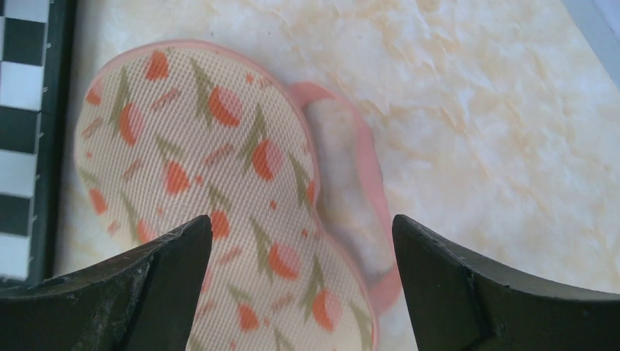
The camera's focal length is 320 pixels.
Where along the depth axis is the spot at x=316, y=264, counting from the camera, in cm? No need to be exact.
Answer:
Approximately 23 cm.
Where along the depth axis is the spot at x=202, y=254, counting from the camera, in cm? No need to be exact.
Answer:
Approximately 13 cm.
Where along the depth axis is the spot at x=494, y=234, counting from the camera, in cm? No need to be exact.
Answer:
Approximately 26 cm.
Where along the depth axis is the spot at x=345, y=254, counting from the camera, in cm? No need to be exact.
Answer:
Approximately 24 cm.
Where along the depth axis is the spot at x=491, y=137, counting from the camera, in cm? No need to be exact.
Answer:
Approximately 26 cm.
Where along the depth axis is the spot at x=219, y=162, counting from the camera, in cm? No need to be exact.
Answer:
Approximately 22 cm.
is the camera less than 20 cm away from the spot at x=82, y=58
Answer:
no
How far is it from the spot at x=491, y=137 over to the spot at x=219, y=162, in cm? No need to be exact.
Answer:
I get 22 cm.
